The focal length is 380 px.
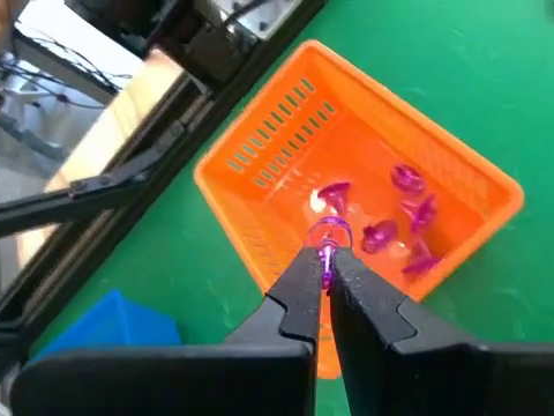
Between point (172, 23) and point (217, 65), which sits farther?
point (217, 65)

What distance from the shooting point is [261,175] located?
26.0 centimetres

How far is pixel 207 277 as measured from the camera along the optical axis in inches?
11.39

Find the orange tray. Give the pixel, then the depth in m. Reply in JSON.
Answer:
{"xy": [266, 139], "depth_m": 0.247}

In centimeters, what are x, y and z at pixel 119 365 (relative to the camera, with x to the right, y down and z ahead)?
(-1.4, 1.4, 3.5)

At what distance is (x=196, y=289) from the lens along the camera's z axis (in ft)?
0.957

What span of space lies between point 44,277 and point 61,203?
143mm

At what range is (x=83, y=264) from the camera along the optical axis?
1.207ft

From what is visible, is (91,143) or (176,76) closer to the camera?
(176,76)

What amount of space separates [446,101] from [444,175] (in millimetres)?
64

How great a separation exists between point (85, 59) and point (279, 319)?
152.1 centimetres

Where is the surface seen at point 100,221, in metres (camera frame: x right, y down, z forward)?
(-0.169, 0.013, 0.370)

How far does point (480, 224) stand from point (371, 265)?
0.204ft

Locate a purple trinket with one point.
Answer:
[330,229]

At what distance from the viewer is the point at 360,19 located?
0.925ft

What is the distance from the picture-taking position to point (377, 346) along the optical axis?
2.47 inches

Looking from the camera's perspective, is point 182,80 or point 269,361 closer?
point 269,361

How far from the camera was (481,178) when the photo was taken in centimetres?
14.9

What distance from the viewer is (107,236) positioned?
14.16 inches
